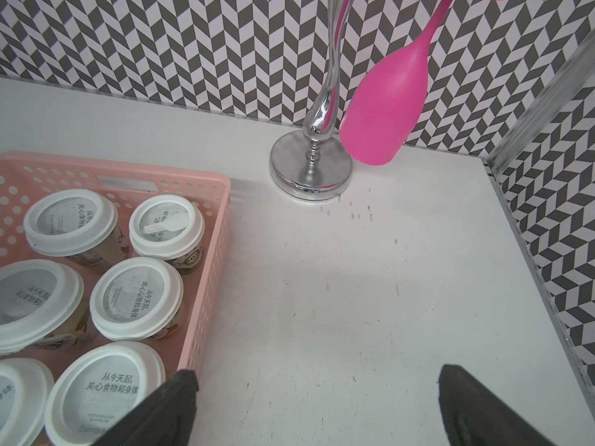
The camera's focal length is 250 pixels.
The depth of the point at [579, 293] is 389 mm.
The depth of the point at [503, 383] is 295 mm.
The depth of the point at [201, 167] is 427 mm.
The depth of the point at [134, 401] is 184 mm.
The depth of the point at [49, 409] is 175 mm.
